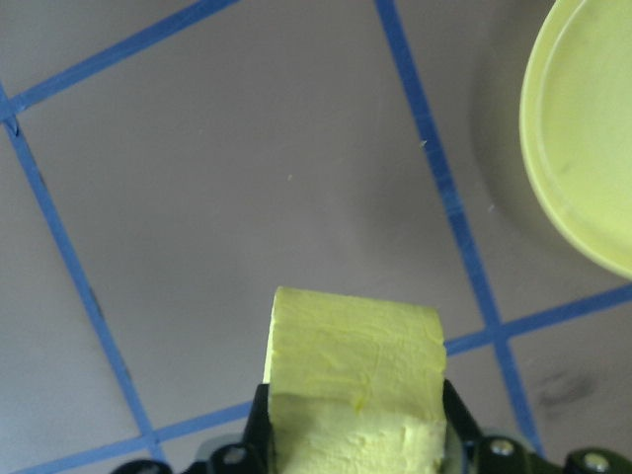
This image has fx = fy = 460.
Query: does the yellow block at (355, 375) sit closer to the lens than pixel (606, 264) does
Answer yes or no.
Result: Yes.
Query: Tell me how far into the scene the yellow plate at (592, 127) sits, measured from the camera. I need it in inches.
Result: 9.5 inches.
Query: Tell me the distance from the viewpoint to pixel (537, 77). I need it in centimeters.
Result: 23.6 centimeters.
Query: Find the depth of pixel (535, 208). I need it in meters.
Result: 0.257 meters.
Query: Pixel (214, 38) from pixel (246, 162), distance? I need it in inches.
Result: 2.9 inches.
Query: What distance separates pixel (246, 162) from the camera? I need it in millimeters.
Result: 275 millimeters.
